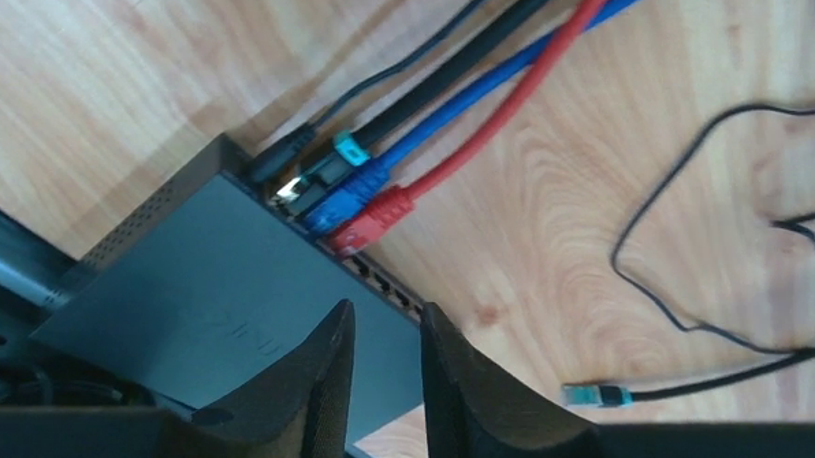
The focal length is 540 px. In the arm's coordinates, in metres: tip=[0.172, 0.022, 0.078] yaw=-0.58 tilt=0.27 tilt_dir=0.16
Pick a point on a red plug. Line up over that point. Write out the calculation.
Red plug: at (391, 203)
Where the gripper would land: (357, 203)
Error right in the image ≈ 0.012 m
Error up in the image ≈ -0.002 m
Image right, in the arm's axes = (cos(yaw), sin(yaw)) = (cos(-0.58), sin(-0.58)) = (0.836, -0.548)
Image up, in the arm's axes = (-sin(yaw), cos(yaw)) = (0.548, 0.836)
Move = error right * image right + error up * image up = 0.012 * (0.836, -0.548) + (-0.002) * (0.548, 0.836) = (0.009, -0.008) m
Target = tip + move = (0.172, 0.022) + (0.009, -0.008) = (0.181, 0.014) m
Length of the move = sqrt(0.009^2 + (-0.008)^2) = 0.012 m
Already lined up (within 0.02 m)? 0.012 < 0.02, so yes
